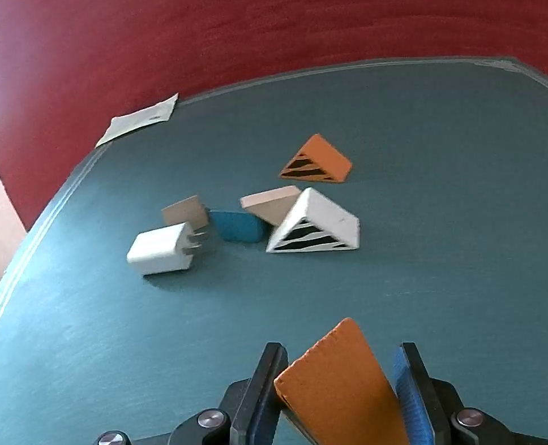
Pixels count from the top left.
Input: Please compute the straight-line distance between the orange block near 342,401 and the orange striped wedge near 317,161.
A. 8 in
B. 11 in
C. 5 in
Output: A
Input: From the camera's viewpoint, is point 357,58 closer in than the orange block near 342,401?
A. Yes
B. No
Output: B
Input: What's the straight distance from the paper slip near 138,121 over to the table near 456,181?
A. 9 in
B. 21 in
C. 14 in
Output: B
